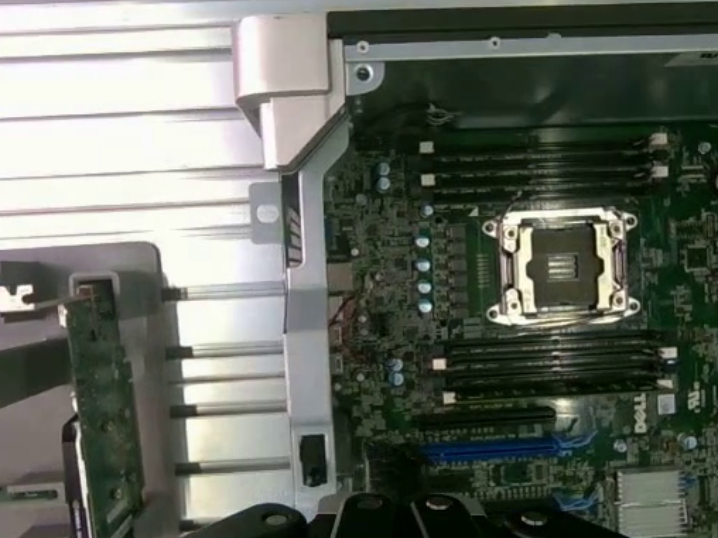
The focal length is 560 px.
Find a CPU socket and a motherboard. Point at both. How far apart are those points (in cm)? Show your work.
CPU socket: at (561, 254), depth ≈ 35.8 cm
Motherboard: at (549, 301), depth ≈ 35.8 cm
Difference across the image ≈ 3.1 cm
Depth difference = 35.8 − 35.8 = 0.0 cm
Distance = √(difference across the image² + depth difference²) = √(3.1² + 0.0²) = 3.1 cm
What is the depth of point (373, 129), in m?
0.331
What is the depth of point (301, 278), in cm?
22.2
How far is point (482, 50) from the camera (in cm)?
20.7
